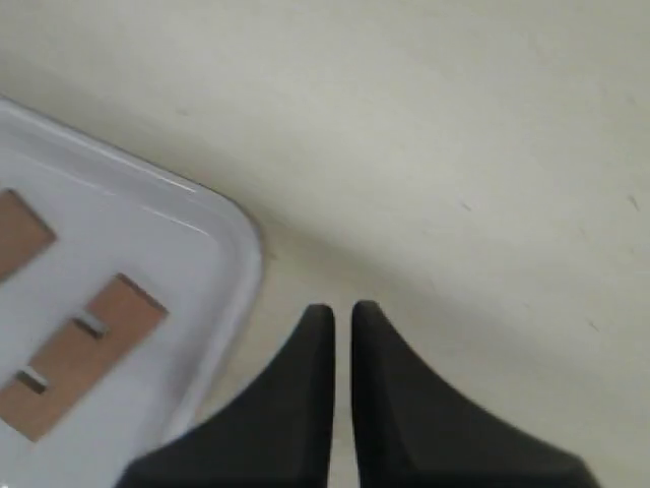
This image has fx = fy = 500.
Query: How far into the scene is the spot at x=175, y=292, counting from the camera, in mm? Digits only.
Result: 203
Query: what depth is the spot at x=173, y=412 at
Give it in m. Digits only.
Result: 0.210
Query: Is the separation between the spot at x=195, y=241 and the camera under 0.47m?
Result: Yes
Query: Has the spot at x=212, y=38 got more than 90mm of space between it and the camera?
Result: Yes
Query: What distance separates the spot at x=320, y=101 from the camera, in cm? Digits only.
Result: 19.7
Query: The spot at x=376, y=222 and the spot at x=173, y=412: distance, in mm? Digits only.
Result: 115
